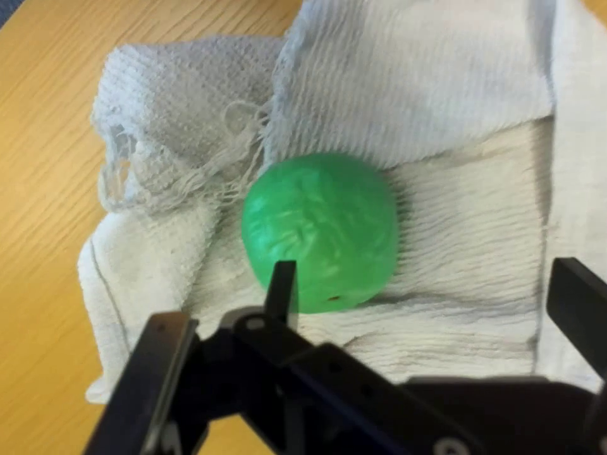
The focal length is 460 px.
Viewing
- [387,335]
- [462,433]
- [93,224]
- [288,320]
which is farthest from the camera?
[93,224]

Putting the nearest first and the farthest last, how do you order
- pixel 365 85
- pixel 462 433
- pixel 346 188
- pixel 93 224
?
pixel 462 433 → pixel 346 188 → pixel 365 85 → pixel 93 224

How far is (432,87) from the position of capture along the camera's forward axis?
241 millimetres

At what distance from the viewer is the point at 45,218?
1.029 feet

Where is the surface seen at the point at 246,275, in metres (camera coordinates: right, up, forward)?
(-0.033, -0.029, 0.279)

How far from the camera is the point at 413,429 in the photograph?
7.1 cm

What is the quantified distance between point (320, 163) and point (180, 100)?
0.086 meters

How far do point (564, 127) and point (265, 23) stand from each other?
174mm

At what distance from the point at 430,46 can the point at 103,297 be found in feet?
0.739

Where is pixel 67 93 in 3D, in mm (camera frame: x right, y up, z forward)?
(-143, 82, 298)

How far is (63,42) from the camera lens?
29.3 cm

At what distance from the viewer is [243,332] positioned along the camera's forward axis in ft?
0.370

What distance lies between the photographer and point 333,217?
0.209 m

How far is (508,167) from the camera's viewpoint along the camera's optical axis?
0.248m

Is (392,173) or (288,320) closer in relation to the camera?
(288,320)

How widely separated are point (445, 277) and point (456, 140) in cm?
7.8

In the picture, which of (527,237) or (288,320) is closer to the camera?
(288,320)

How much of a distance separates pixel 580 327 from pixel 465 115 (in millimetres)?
136

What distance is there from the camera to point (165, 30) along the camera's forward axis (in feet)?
0.921

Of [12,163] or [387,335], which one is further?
[12,163]

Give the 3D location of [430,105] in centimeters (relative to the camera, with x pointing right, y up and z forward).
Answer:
(6.7, 6.5, 24.1)

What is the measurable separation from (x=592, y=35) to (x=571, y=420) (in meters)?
0.213

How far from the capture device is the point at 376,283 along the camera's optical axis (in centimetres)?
22.4
